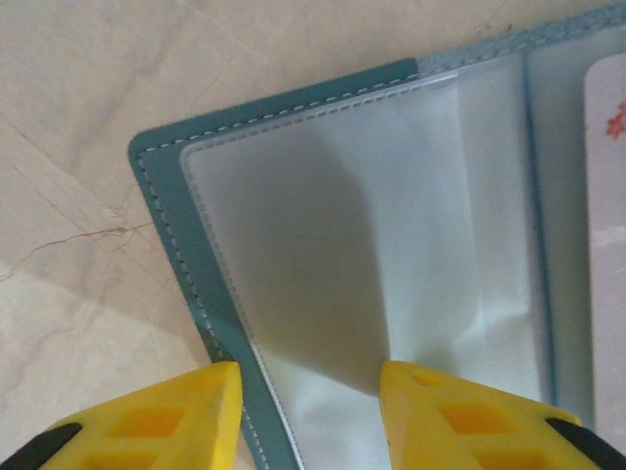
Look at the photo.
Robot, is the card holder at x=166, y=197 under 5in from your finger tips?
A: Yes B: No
A
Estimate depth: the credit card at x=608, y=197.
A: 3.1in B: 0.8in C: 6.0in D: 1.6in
A
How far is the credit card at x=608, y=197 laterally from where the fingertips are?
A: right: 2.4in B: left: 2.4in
A
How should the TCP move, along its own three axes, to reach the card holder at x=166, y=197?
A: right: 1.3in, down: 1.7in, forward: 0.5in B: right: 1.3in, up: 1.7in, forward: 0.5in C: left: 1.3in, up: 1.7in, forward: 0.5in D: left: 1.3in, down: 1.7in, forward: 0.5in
C
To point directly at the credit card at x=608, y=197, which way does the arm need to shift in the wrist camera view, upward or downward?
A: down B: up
B
